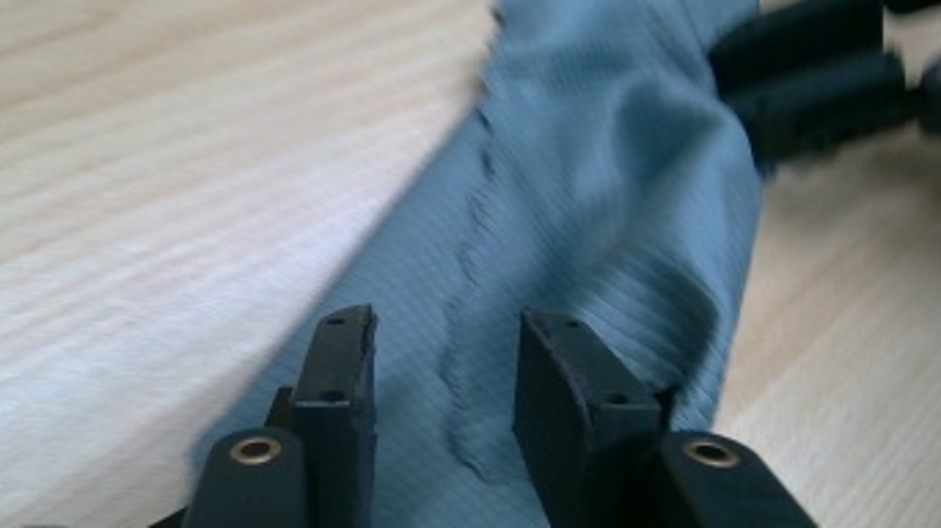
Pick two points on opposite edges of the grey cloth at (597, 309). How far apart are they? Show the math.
Real size ≈ 7.9 cm
Opposite edges: (414, 187), (716, 389)
Apparent size = √((716 − 414)² + (389 − 187)²) = 363 px
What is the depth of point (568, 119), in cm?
16.9
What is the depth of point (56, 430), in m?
0.11
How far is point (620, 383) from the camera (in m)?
0.08
